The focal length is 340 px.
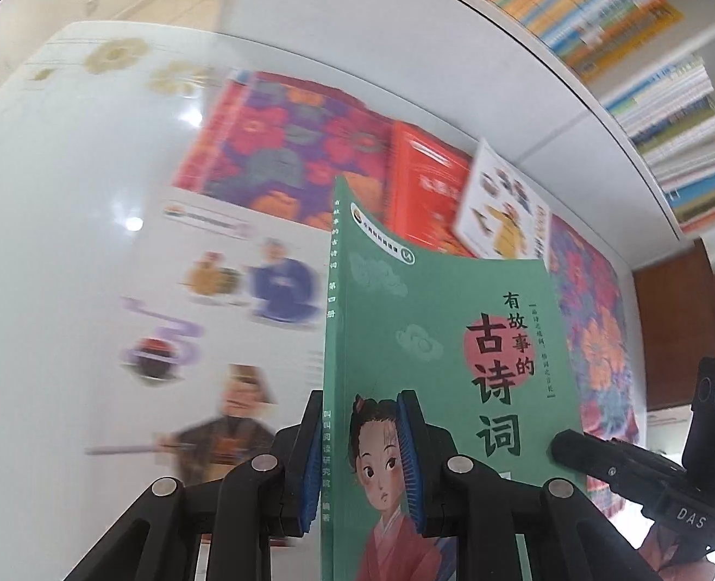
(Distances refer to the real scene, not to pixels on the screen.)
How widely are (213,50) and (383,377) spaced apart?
1.368 feet

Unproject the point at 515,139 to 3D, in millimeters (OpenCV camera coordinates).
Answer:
(243, -239, 441)

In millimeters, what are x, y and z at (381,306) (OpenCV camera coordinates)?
(10, 7, 138)

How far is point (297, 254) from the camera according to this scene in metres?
0.247

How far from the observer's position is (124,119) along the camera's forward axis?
23.1cm

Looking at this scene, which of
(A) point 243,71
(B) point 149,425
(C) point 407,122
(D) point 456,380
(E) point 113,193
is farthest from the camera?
(C) point 407,122

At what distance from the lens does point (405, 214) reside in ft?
0.989

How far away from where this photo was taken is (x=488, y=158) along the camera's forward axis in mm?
414

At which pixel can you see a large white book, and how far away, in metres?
(236, 305), 0.215 metres

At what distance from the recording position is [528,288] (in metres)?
0.196

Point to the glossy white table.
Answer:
(41,224)

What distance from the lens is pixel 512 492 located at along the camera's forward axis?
0.064 meters

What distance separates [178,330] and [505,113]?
480mm

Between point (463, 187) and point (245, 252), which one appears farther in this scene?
point (463, 187)

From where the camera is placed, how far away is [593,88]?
13.00 inches

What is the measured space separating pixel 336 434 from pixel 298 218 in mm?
192

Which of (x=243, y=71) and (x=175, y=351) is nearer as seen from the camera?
(x=175, y=351)

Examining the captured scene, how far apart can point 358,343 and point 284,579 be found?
0.184 metres

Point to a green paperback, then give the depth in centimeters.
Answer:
(421,305), 15.2 centimeters

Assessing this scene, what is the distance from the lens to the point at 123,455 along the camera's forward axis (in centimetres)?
15.5
